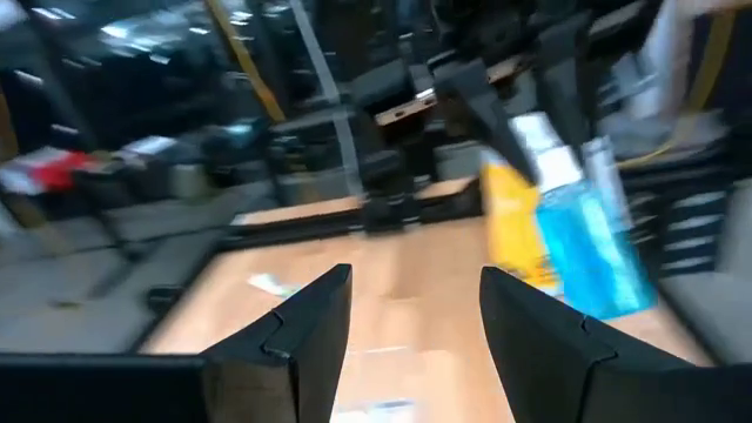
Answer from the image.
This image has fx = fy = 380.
1. From the hand camera, give the white cap at (559,172)'s vertical offset from the gripper centerline. Measure in centimetres. Format: JSON Positive means up.
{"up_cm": 0.9}
2. Give me the depth of the white cap at (559,172). Measure in centimetres. Format: JSON
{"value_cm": 19.9}
3. Which way, and how far, should the hand shift sideways to be centered on the white cap at (559,172)? Measure in centimetres. Format: JSON Use signs: + is right.
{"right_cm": 8.4}
